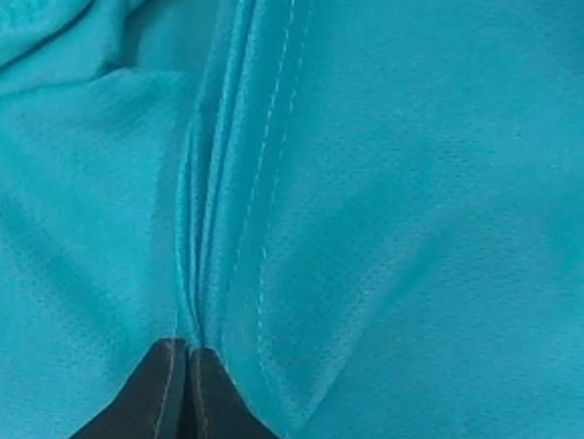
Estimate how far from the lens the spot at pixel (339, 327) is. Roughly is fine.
It's 16 cm away.

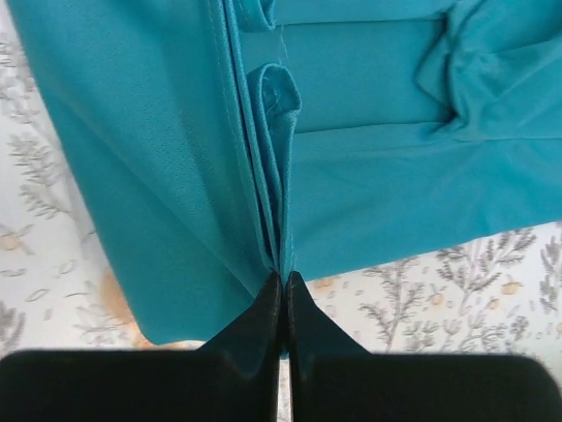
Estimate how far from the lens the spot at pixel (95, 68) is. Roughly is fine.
It's 18 cm away.

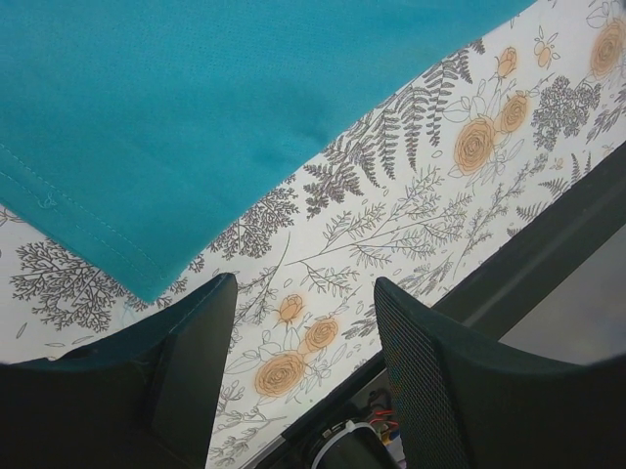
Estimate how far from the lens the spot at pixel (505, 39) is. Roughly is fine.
It's 25 cm away.

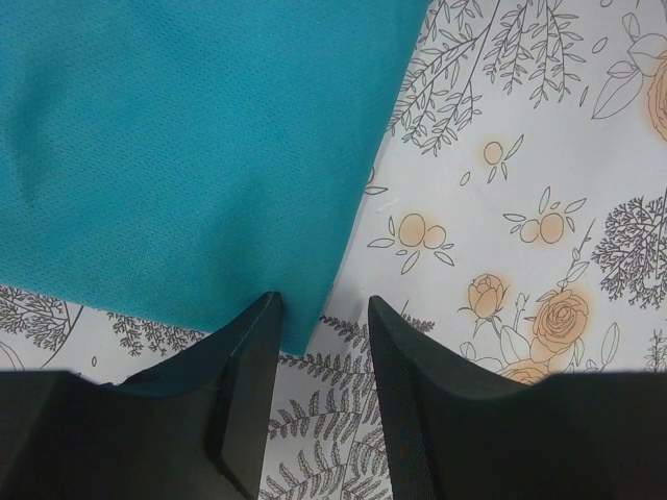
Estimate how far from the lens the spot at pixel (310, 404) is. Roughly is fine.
It's 17 cm away.

